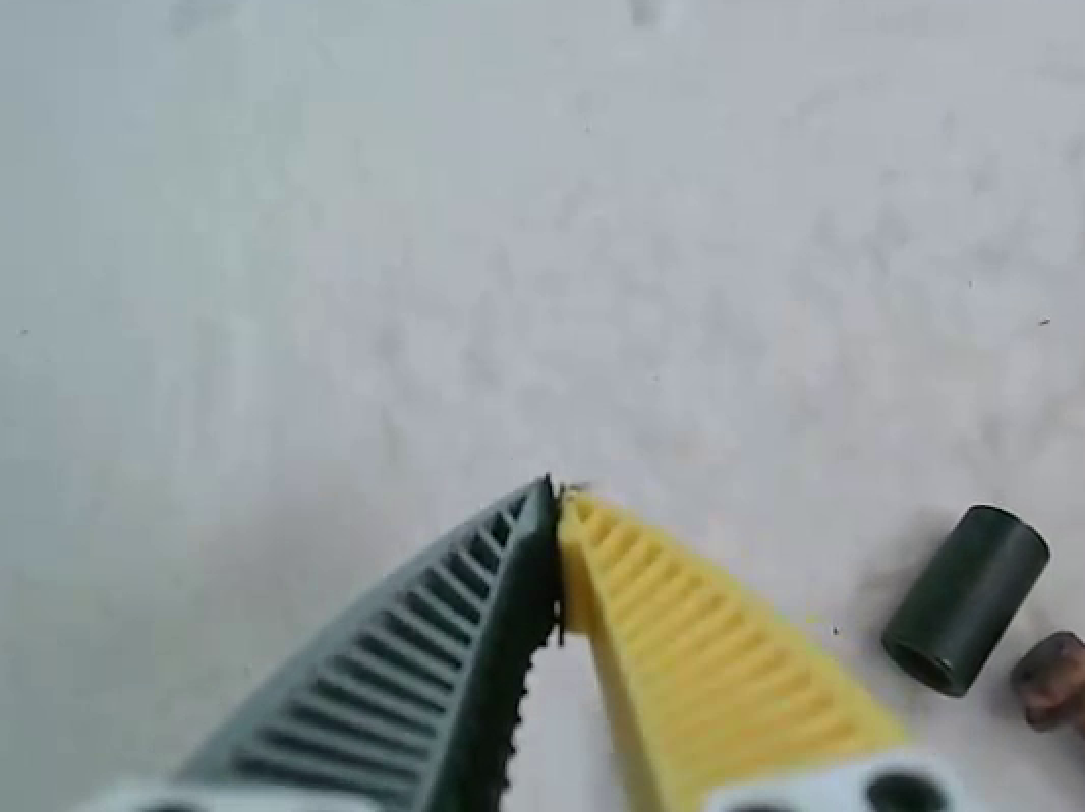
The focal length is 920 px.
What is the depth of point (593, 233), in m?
0.236
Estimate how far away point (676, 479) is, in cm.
20.3
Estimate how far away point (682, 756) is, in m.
0.085
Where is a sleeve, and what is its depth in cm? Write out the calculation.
Pixel: (963, 595)
Edge pixels: (914, 676), (1015, 518)
Size in pixels = √((1015 - 914)² + (676 - 518)²) = 188 px
True size ≈ 3.8 cm
Distance = focal length × true size / size in pixels = 920 × 3.8 / 188 = 18.6 cm
